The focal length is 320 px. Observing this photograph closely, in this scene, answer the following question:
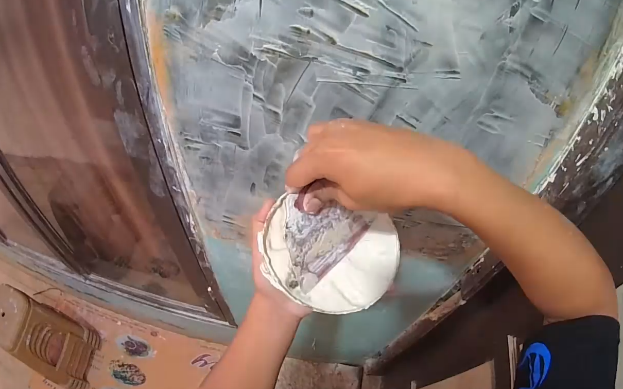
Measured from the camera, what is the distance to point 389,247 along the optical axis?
1.142 feet

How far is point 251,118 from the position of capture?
1.332ft

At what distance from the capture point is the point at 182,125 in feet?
1.404

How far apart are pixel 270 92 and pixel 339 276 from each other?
0.757 ft

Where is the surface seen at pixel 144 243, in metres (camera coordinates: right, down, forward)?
(-0.944, 0.267, 1.596)

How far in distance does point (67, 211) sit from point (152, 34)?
1447 millimetres

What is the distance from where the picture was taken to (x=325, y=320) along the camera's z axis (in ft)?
3.215

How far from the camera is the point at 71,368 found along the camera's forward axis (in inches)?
41.40

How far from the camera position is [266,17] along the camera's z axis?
11.74 inches

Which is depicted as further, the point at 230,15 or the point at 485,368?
the point at 485,368

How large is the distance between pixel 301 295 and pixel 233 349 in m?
0.116

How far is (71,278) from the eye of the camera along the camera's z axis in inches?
47.11

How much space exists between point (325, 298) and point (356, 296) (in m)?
0.033

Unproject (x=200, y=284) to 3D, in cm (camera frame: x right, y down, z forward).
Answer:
(-33.8, 27.0, 88.9)

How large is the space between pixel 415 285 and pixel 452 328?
0.247m

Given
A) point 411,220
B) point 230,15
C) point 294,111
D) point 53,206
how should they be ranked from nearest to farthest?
1. point 230,15
2. point 294,111
3. point 411,220
4. point 53,206

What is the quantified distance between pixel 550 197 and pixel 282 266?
1.290 feet

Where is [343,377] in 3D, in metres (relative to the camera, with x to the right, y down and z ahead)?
(0.154, 0.895, 1.364)

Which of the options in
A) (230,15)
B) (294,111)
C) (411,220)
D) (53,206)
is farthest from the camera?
(53,206)

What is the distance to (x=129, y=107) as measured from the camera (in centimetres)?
42.0

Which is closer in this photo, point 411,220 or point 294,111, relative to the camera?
point 294,111

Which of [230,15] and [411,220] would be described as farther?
[411,220]

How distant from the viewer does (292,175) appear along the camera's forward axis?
264mm
